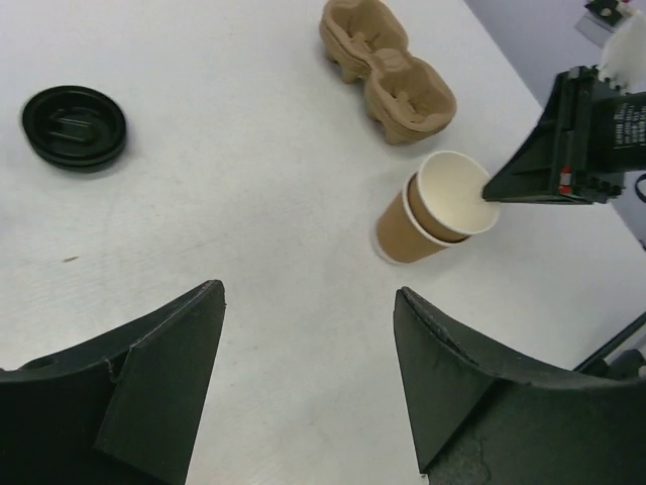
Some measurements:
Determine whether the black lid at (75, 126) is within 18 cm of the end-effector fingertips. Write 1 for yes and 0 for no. 0
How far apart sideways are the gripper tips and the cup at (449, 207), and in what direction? 134 mm to the right.
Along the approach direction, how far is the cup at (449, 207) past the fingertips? About 210 mm.
